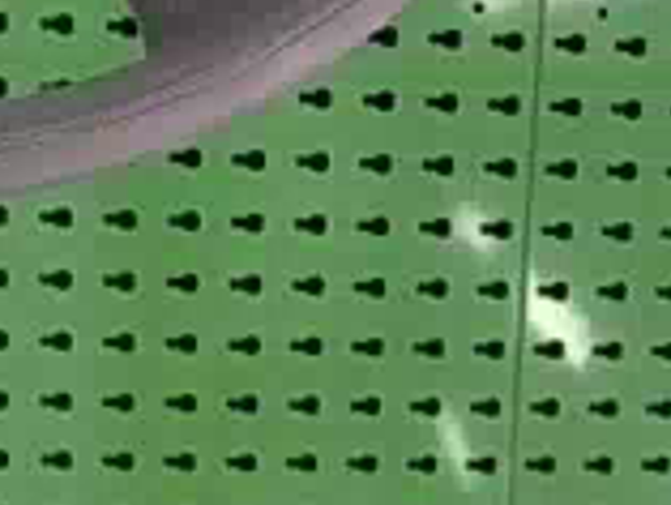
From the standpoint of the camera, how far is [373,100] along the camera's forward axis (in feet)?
2.377

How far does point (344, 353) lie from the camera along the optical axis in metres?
0.755

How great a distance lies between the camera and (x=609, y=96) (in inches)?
28.84

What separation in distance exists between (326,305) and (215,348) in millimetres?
95

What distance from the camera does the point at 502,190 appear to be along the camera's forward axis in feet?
2.428

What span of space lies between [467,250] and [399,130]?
0.111 meters

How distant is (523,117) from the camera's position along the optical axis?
73.0 cm

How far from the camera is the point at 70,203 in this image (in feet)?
2.344

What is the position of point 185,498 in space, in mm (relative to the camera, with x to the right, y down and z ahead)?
(-121, 197, 768)

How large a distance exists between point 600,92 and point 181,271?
36.2 cm

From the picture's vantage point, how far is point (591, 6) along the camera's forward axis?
2.354 feet

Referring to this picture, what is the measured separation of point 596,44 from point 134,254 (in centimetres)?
40.0

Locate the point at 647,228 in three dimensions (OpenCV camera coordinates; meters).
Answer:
(0.254, -0.020, 0.756)

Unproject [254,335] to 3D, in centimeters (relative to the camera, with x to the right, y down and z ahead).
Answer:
(-6.5, 6.5, 74.6)

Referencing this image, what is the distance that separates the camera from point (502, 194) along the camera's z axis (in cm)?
74.1

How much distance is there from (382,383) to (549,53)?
29.6cm

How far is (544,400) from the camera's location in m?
0.777

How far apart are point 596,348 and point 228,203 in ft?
1.063
